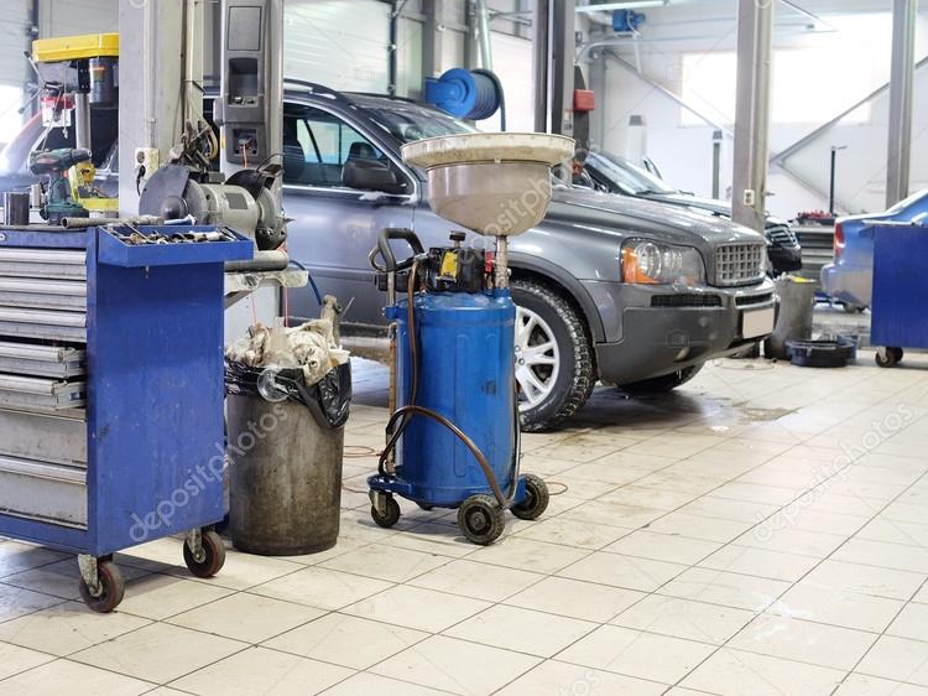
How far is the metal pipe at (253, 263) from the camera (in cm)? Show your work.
Edges: (224, 264), (289, 259)
Real size ~ 22.9 cm
Apparent size = sqrt((289 - 224)**2 + (264 - 259)**2) = 65 px
Focal length ~ 1150 px
Depth = focal length * real size / apparent size = 1150 * 22.9 / 65 = 405.2 cm
